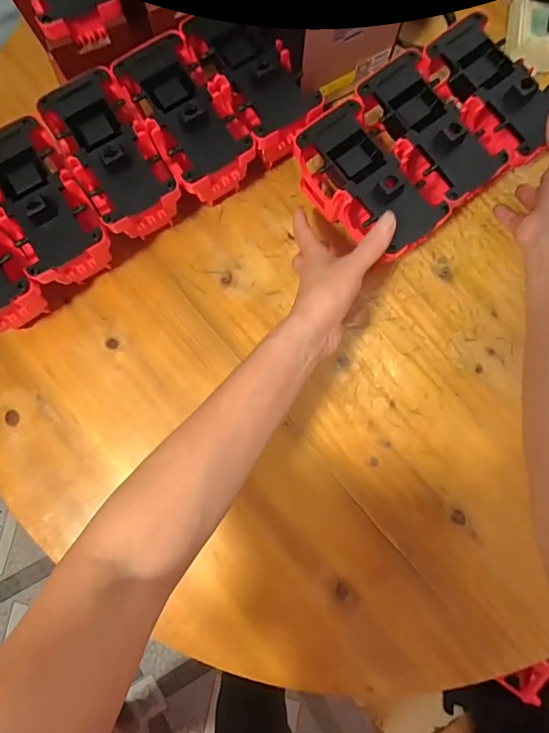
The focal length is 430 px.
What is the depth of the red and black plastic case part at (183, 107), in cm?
43.0
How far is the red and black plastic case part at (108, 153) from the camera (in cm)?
44.9
